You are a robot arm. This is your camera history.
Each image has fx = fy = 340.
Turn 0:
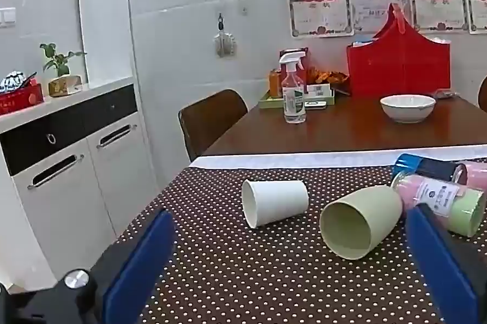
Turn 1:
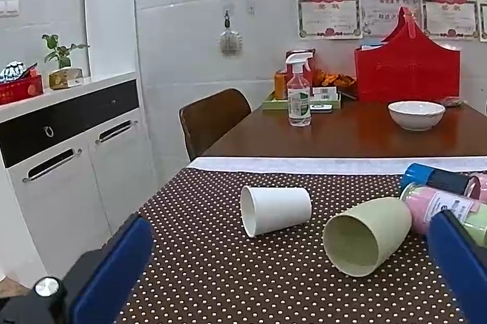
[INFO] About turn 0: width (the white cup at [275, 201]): 0.061 m
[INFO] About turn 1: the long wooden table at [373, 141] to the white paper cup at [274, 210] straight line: 0.459 m
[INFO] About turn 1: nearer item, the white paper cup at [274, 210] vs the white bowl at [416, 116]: the white paper cup
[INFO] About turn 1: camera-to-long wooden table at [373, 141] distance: 0.831 m
